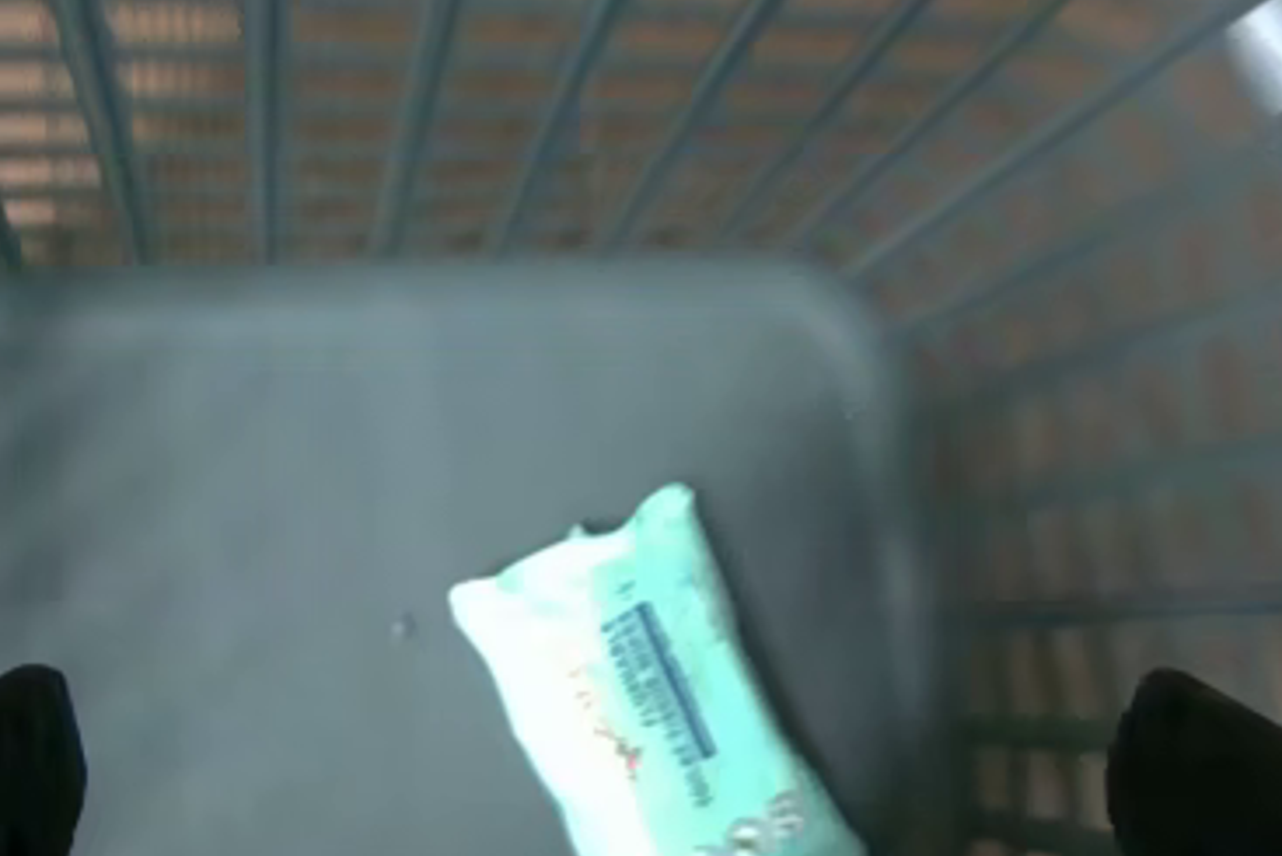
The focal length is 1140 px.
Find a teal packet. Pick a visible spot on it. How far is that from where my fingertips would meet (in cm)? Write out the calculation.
Where the fingertips would meet: pixel (576, 737), depth ≈ 9.5 cm
Teal packet: pixel (714, 843), depth ≈ 33.0 cm
Ahead = object depth − fingertip depth = 33.0 − 9.5 = 23.5 cm
Right of the fingertips ≈ 3.8 cm
Down from the fingertips ≈ 11.4 cm
Distance = √(ahead² + right² + down²) = √(23.5² + 3.8² + 11.4²) = 26.4 cm
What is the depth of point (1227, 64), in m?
0.266
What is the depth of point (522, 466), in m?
0.366
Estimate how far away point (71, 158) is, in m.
0.280
